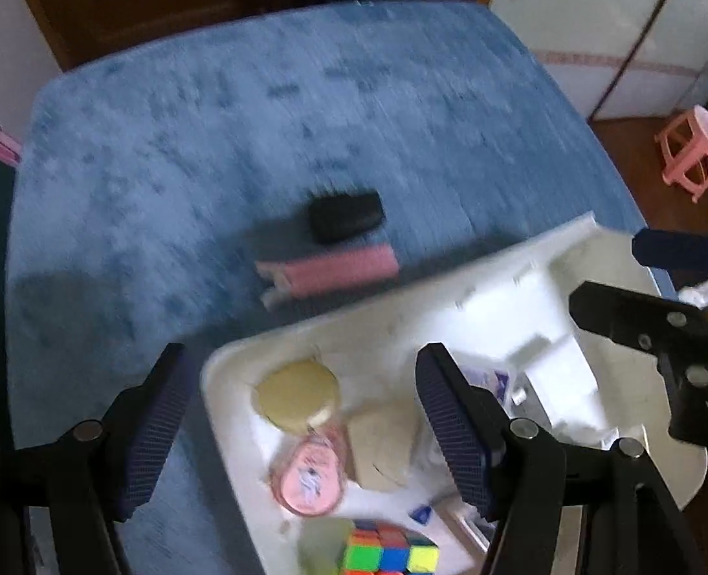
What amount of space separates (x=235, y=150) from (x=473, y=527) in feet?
1.199

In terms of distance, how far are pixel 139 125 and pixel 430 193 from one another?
11.66 inches

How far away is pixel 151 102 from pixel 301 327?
0.319 meters

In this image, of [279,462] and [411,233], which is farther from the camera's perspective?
[411,233]

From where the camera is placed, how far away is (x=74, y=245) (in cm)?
29.0

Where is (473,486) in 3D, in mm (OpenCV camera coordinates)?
(28, 44, 78)

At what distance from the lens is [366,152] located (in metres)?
0.347

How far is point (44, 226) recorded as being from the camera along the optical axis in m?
0.292

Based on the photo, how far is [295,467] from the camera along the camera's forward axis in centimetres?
24.2

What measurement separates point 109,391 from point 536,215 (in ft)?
1.298

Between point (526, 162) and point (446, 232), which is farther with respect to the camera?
point (526, 162)

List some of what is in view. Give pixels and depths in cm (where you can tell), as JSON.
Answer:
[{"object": "pink stool", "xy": [696, 152]}, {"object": "pink round tin", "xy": [310, 474], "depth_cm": 24.1}, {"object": "yellow lid", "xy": [296, 387], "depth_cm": 25.6}]

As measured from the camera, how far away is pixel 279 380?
0.258 meters

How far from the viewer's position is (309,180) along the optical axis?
33.2 cm

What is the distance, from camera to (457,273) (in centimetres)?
22.4

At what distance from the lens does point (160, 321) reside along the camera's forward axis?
0.918 ft

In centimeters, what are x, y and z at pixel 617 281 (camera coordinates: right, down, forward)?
(21.4, 0.1, 27.2)

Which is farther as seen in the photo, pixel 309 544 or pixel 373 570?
pixel 309 544
